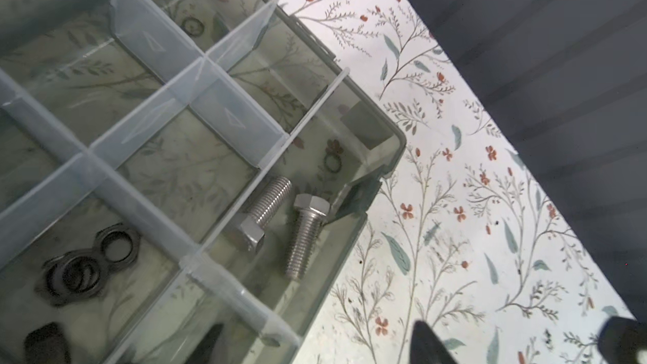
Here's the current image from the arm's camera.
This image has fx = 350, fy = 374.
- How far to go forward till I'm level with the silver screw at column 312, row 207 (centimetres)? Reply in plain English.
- Counting only the direction the gripper points, the silver screw at column 312, row 207 is ahead of the jaw tips by 11.9 centimeters.
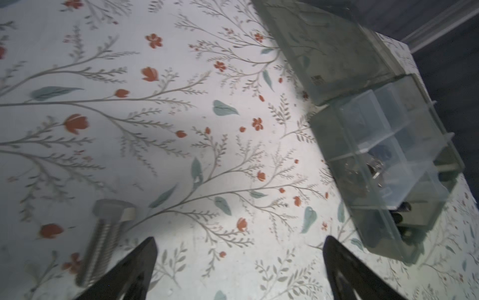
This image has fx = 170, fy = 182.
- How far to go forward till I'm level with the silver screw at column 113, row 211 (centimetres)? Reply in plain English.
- Counting only the direction the gripper points, the silver screw at column 113, row 211 is ahead of the jaw tips by 2.3 centimeters.
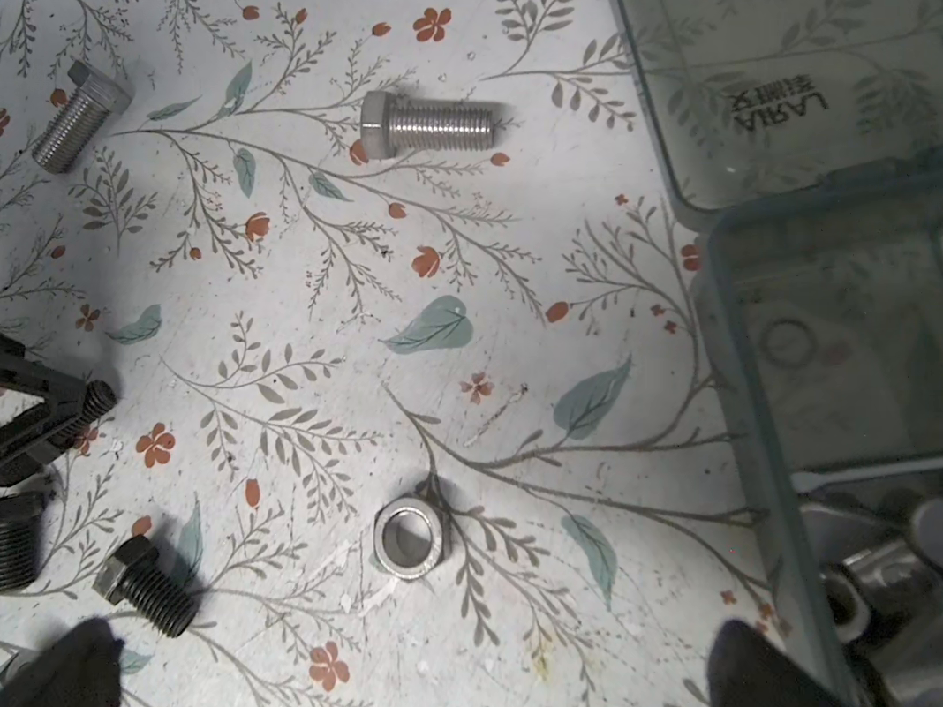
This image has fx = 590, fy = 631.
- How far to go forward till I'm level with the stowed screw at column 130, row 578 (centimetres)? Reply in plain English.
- Counting only the direction the gripper points, the stowed screw at column 130, row 578 is ahead of the jaw tips by 8.8 centimeters.
